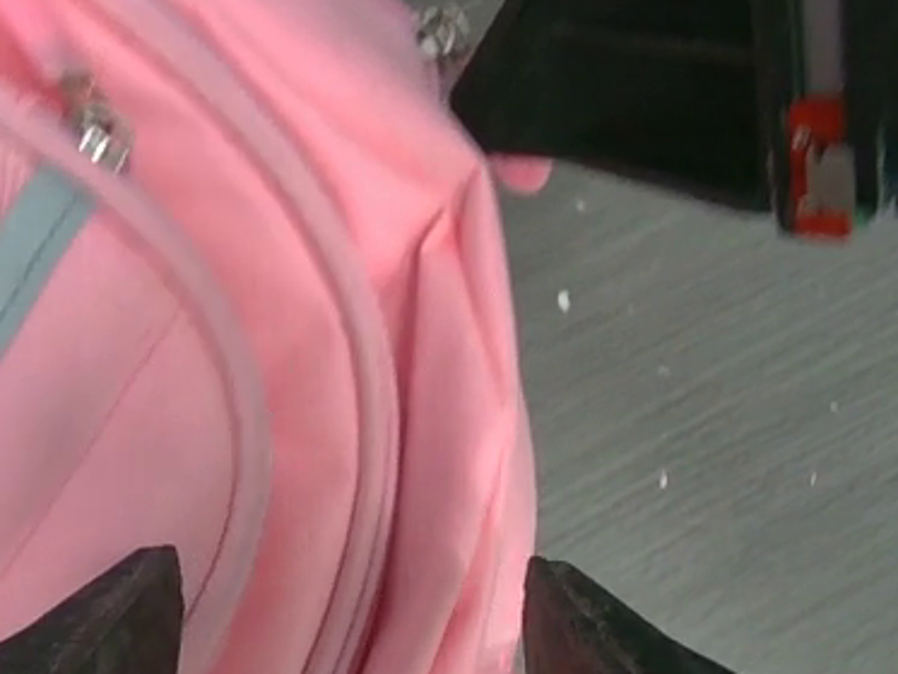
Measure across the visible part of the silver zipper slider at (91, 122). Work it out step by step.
True span ≈ 1.7 cm
Edge pixels: (61, 83), (125, 168)
Span in the image = √((125 - 61)² + (168 - 83)²) = 106 px
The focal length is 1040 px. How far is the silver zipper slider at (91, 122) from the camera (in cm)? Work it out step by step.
Depth = focal length · true span / span in the image = 1040 · 1.7 / 106 = 16.7 cm
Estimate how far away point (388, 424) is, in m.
0.182
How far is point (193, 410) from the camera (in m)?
0.170
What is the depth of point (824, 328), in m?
0.326
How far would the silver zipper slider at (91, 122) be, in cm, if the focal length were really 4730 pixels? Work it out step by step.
Depth = focal length · true span / span in the image = 4730 · 1.7 / 106 = 75.9 cm
